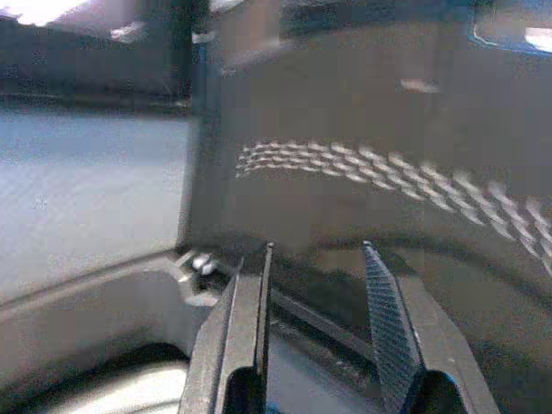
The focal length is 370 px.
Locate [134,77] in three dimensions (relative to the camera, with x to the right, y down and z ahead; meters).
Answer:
(-0.195, -0.179, 0.507)

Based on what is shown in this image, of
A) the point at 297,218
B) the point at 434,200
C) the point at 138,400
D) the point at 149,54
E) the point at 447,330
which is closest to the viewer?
the point at 447,330

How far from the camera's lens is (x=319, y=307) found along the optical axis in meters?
0.29

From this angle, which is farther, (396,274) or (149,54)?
(149,54)

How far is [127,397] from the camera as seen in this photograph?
0.39 m

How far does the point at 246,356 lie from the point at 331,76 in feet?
0.85

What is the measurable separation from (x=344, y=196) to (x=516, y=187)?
11.2 centimetres

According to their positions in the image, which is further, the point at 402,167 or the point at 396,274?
the point at 402,167

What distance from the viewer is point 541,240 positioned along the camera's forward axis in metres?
0.19

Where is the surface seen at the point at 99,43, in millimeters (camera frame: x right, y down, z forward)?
(-230, -212, 477)

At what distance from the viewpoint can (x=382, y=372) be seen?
0.280 feet

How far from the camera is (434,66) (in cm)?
23.2

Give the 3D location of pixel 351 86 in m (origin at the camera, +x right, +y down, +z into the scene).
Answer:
(0.057, -0.091, 0.275)

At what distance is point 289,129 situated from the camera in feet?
1.04

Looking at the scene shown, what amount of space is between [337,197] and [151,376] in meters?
0.29

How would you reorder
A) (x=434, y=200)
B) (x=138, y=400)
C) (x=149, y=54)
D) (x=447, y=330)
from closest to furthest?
(x=447, y=330)
(x=434, y=200)
(x=138, y=400)
(x=149, y=54)

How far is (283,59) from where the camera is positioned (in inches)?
12.72

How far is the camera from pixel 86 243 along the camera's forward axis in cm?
51.7

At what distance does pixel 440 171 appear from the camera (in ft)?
0.75

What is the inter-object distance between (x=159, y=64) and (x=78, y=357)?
38.9 centimetres

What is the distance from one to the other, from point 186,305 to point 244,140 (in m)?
0.18

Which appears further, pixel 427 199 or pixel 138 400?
pixel 138 400
